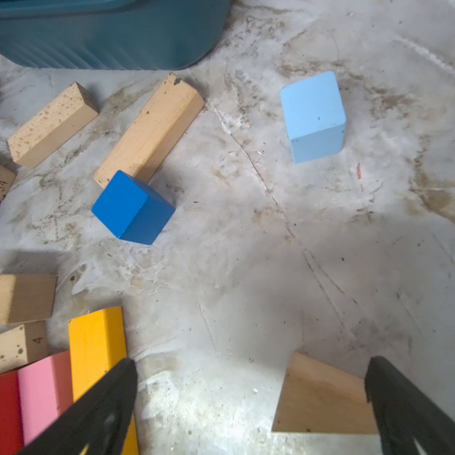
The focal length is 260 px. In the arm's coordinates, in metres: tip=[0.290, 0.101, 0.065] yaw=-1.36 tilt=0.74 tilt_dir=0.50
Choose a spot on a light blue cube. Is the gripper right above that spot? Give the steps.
Light blue cube: at (315, 116)
Going straight down, the gripper lands at: (277, 345)
Gap right in the picture ≈ 0.026 m
Gap up in the picture ≈ 0.108 m
Picture right, in the arm's axes = (cos(yaw), sin(yaw)) = (cos(-1.36), sin(-1.36)) = (0.209, -0.978)
Picture up, in the arm's axes = (-sin(yaw), cos(yaw)) = (0.978, 0.209)
Move = gap right · picture right + gap up · picture up = 0.026 · (0.209, -0.978) + 0.108 · (0.978, 0.209) = (0.111, -0.003) m
Target = tip + move = (0.290, 0.101) + (0.111, -0.003) = (0.401, 0.098) m
Distance to move = √(0.111² + (-0.003)²) = 0.111 m
Lined up (within 0.02 m)? 0.111 ≥ 0.02, so no
